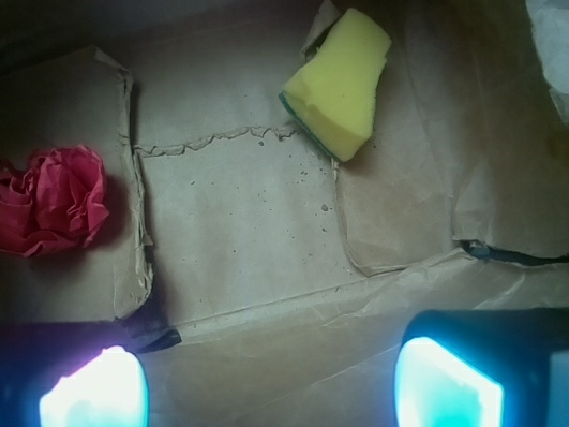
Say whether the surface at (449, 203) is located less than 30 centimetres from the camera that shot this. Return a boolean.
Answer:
True
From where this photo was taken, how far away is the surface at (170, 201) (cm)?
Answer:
18.5 centimetres.
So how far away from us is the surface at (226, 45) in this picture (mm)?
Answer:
201 millimetres.
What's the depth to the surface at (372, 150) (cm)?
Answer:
19.7 centimetres.
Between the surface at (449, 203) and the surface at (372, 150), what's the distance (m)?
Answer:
0.049 metres.
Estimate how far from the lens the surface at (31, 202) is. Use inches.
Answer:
5.6 inches.
